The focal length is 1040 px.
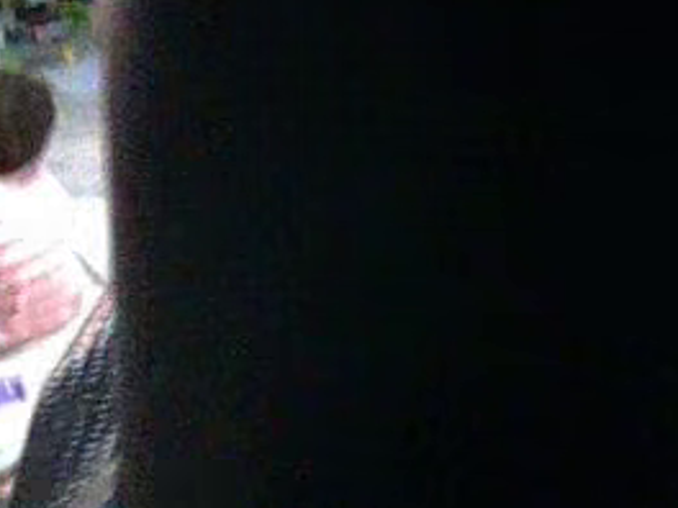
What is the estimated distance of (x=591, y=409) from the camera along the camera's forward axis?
0.065 metres

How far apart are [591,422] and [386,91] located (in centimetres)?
2.5

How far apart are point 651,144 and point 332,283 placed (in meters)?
0.020

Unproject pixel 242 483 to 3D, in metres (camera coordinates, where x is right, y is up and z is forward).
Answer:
(-0.007, -0.016, 0.074)

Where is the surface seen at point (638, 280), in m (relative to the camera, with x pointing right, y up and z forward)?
(0.017, -0.001, 0.061)

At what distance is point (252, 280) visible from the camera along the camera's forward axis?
0.216 feet

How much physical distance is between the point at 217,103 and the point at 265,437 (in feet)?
0.079

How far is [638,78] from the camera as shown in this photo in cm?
5.6

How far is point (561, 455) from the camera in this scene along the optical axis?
67mm

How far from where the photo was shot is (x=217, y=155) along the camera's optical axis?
62 mm

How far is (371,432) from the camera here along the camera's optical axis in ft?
0.226

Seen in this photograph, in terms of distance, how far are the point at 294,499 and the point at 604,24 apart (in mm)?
38

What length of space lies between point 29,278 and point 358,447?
140.8cm

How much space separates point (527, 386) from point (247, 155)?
2.2 cm

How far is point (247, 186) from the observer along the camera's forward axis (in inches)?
2.45

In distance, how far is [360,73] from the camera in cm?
5.7

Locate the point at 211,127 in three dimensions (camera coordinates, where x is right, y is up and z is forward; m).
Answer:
(-0.008, 0.008, 0.061)

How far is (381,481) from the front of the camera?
70mm
